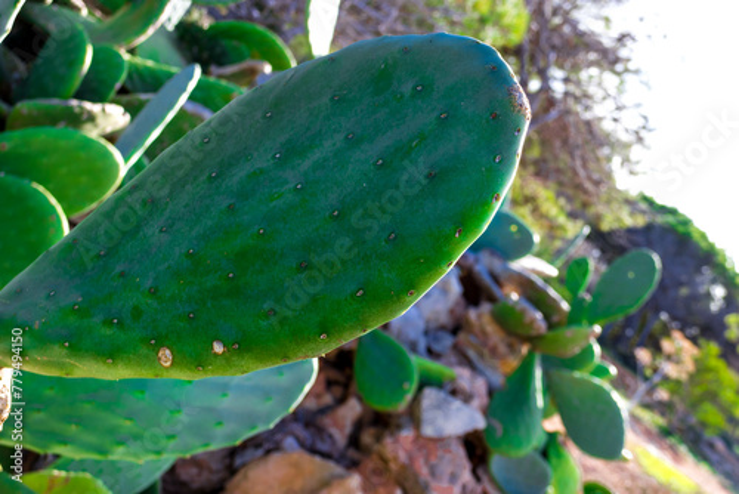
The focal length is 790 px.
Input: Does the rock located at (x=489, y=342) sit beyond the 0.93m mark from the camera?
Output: yes
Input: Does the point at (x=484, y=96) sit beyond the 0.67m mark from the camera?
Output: yes
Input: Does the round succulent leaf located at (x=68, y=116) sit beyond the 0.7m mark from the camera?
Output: yes
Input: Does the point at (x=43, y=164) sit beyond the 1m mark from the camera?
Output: yes
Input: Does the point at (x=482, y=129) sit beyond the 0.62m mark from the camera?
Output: yes
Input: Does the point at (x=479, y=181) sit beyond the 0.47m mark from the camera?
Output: yes
